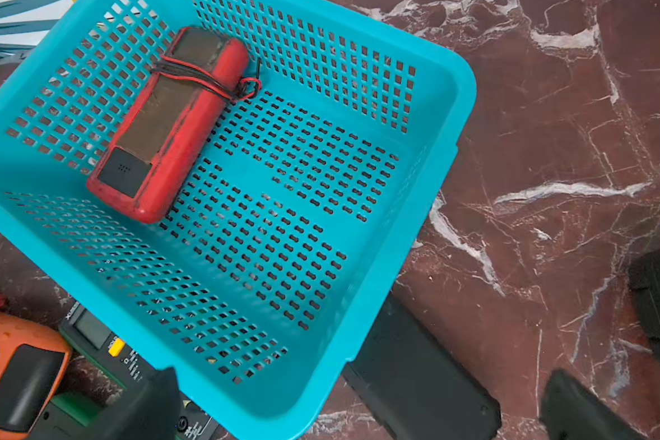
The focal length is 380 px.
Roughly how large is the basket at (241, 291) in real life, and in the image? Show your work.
Physical size ≈ 26.4 cm
Edges: (104, 322), (346, 9)
Apparent size = √((346 − 104)² + (322 − 9)²) = 396 px
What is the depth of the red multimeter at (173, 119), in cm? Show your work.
Physical size ≈ 18.8 cm
Edges: (108, 205), (235, 38)
Apparent size = √((235 − 108)² + (205 − 38)²) = 210 px
Depth = focal length × physical size / apparent size = 380 × 18.8 / 210 = 34.0 cm
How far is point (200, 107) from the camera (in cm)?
36.0
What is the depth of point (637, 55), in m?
0.367
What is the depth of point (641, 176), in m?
0.328
